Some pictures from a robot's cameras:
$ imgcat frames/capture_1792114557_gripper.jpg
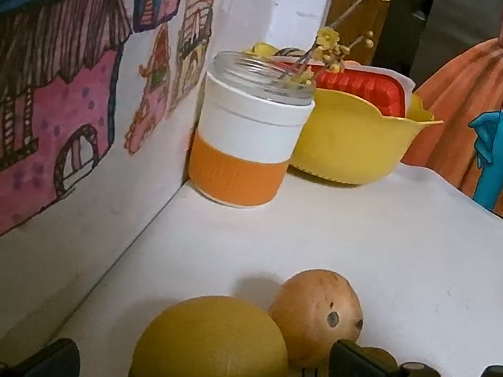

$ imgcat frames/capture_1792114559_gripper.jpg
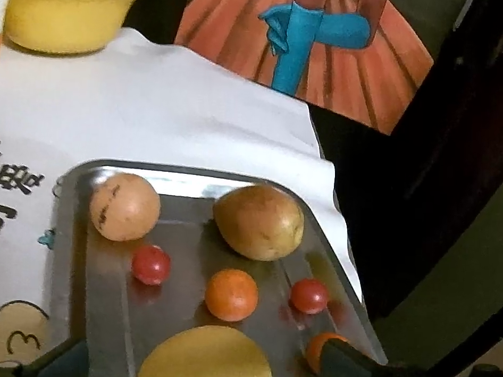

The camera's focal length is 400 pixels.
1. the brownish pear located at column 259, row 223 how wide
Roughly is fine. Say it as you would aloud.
Two inches
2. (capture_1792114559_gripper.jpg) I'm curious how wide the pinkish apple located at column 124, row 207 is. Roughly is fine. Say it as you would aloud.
Two inches
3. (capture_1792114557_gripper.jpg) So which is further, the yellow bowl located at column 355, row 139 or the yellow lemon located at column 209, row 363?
The yellow bowl
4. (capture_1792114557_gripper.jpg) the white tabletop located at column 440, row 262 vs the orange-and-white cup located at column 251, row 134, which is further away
The white tabletop
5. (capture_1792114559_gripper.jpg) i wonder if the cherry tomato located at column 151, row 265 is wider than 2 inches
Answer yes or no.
No
